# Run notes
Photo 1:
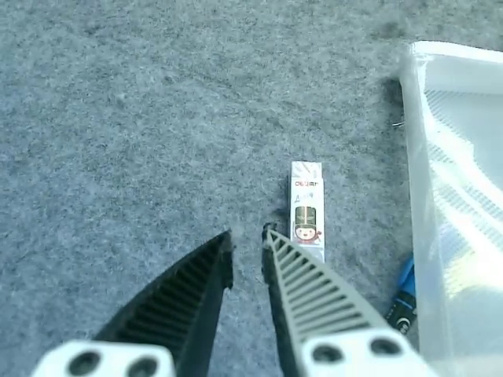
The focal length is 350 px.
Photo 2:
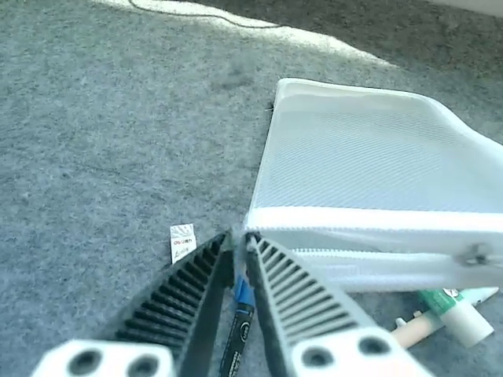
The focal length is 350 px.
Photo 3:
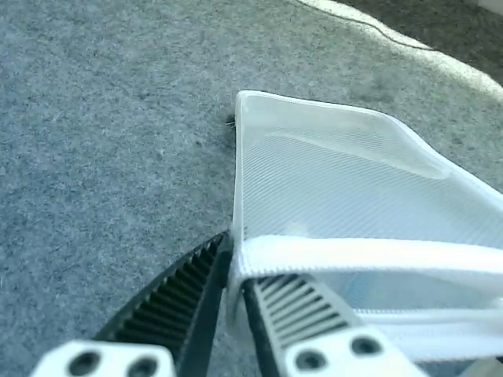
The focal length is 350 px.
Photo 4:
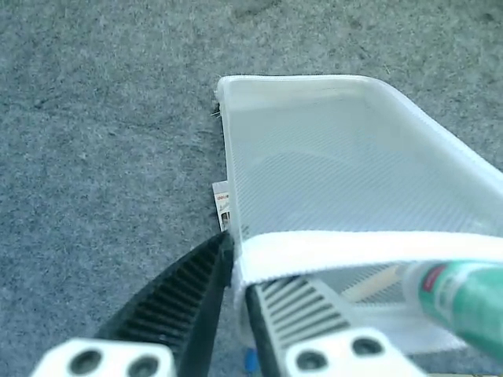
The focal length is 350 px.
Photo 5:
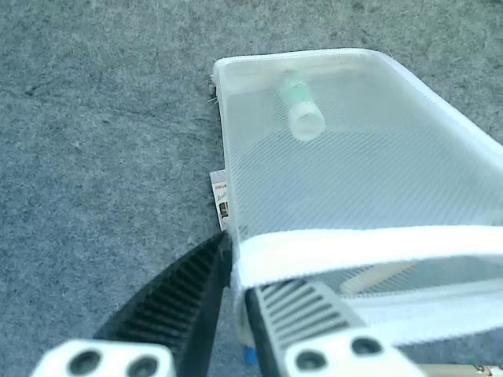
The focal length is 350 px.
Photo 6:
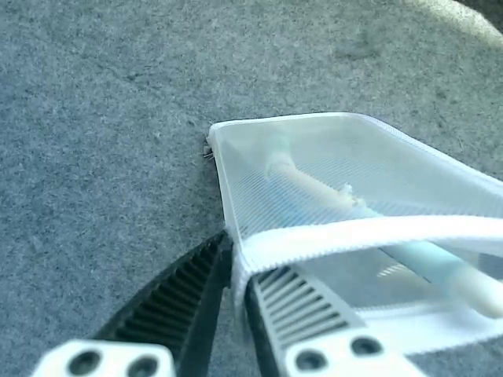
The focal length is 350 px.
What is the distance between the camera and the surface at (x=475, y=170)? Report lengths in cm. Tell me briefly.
Estimated at 27.4 centimetres.

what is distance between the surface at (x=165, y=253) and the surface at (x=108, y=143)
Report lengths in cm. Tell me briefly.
Around 9.7 centimetres.

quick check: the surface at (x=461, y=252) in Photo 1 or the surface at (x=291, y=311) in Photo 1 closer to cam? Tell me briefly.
Closer: the surface at (x=291, y=311) in Photo 1

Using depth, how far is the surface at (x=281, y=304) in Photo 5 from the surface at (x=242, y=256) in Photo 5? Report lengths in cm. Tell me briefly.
Just about 2.4 centimetres.

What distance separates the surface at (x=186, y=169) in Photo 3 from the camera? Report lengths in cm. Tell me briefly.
Close to 26.3 centimetres.

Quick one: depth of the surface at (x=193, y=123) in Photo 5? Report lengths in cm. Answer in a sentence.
It's roughly 27.3 centimetres from the lens.

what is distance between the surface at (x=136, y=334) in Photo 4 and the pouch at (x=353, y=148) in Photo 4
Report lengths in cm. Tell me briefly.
Looks like 19.6 centimetres.

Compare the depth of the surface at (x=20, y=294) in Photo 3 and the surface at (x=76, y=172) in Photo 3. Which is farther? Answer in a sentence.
The surface at (x=76, y=172) in Photo 3, it's more distant.

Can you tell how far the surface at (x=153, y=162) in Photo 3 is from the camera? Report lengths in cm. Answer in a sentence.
That's 26.4 centimetres.

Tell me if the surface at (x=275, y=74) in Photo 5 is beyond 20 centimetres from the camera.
yes

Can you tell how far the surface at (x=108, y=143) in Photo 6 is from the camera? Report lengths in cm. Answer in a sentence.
Its depth is about 27.7 centimetres.

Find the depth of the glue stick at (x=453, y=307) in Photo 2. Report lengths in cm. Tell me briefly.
Somewhere near 22.1 centimetres.

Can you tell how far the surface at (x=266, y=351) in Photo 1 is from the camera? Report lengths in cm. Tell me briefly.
16.1 centimetres, roughly.

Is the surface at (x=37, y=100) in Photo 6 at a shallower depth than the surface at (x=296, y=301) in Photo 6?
no

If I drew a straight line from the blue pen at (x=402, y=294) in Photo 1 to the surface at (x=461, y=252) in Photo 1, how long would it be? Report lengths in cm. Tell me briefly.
3.8 centimetres

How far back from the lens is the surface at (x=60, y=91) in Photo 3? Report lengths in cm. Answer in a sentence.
It's roughly 28.7 centimetres from the lens.

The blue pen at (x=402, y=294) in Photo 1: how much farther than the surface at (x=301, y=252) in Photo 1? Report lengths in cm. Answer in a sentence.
That's about 5.2 centimetres.

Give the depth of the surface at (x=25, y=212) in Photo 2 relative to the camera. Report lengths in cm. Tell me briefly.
Depth: 24.1 centimetres.

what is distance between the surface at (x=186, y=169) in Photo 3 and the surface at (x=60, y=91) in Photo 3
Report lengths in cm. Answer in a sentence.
I get 12.5 centimetres.

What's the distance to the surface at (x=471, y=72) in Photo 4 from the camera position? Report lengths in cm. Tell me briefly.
Roughly 27.6 centimetres from the viewpoint.

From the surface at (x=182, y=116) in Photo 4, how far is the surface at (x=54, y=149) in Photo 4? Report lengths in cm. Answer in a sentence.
I'd say 10.6 centimetres.

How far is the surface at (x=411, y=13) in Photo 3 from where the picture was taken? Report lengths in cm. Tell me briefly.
Close to 36.1 centimetres.

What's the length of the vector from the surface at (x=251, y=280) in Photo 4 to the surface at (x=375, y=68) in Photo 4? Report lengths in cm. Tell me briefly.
About 23.3 centimetres, straight-line.

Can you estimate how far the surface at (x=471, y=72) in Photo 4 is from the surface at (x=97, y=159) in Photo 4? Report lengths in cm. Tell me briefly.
~30.1 centimetres

